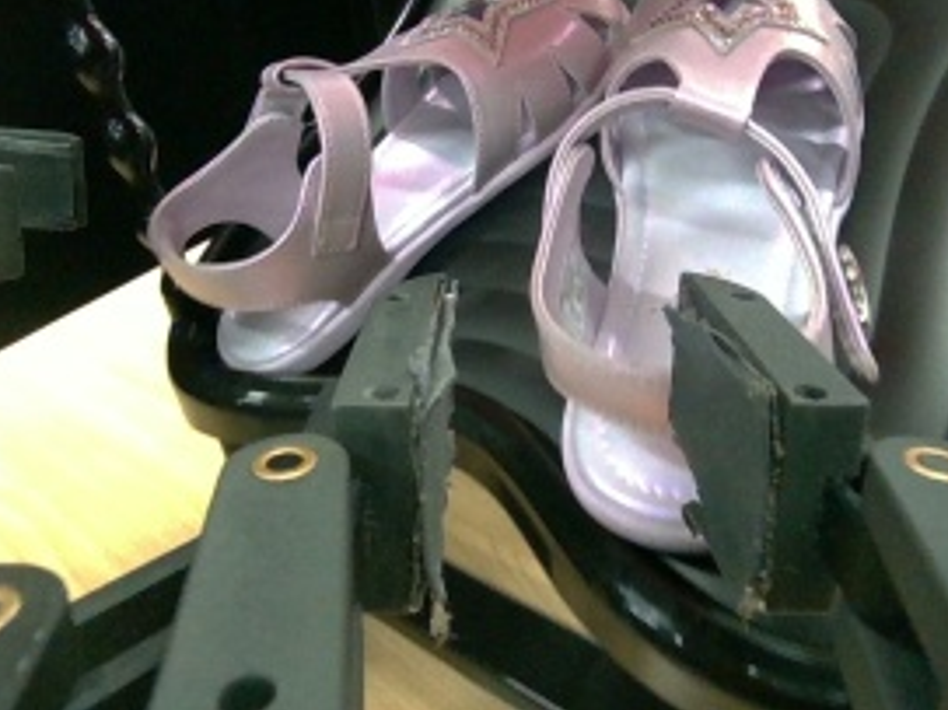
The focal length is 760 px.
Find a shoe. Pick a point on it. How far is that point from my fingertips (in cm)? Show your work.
Where the fingertips would meet: at (558, 336), depth ≈ 11.2 cm
Shoe: at (725, 120), depth ≈ 16.2 cm
Forward = object depth - fingertip depth = 16.2 - 11.2 = 5.0 cm
Right of the fingertips ≈ 4.0 cm
Down from the fingertips ≈ -4.3 cm
Distance = √(forward² + right² + down²) = √(5.0² + 4.0² + (-4.3)²) = 7.7 cm
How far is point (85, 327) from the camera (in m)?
0.490
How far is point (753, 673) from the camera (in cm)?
14.6
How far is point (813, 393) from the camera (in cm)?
7.5
